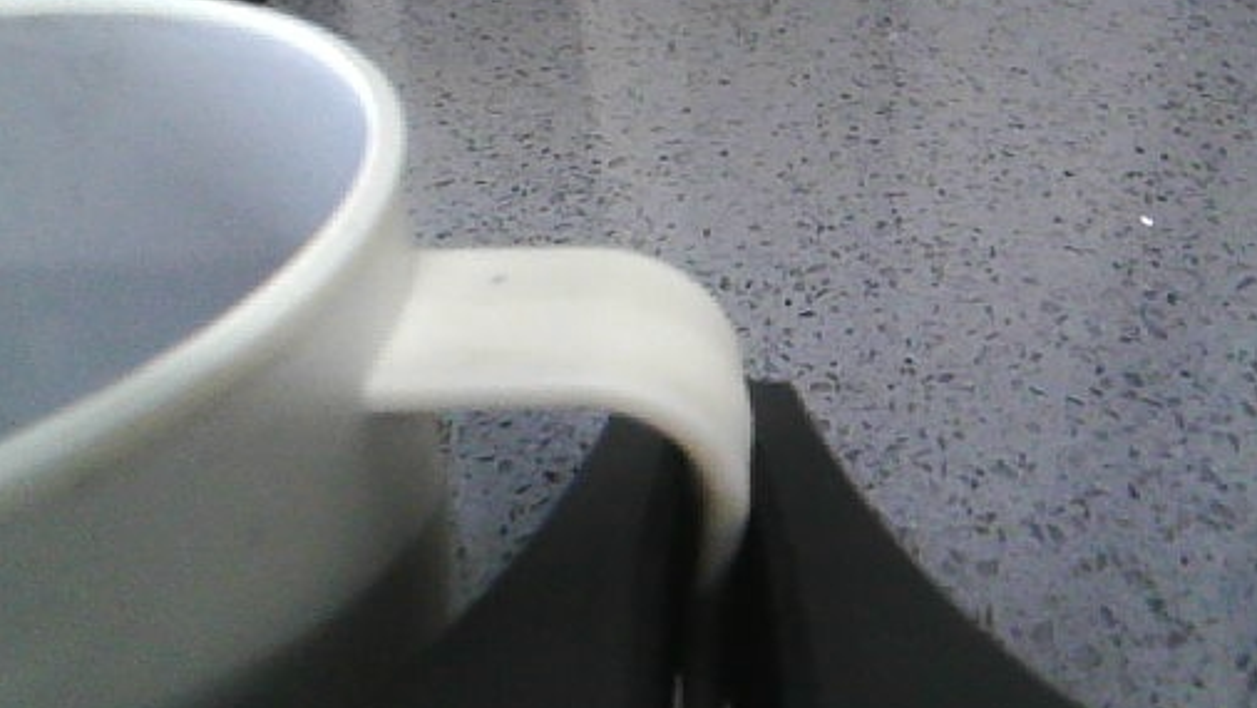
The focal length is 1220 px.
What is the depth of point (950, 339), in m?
0.213
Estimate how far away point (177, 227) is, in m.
0.117
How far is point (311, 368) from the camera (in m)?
0.075
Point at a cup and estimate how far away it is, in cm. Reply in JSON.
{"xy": [195, 349], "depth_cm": 7.0}
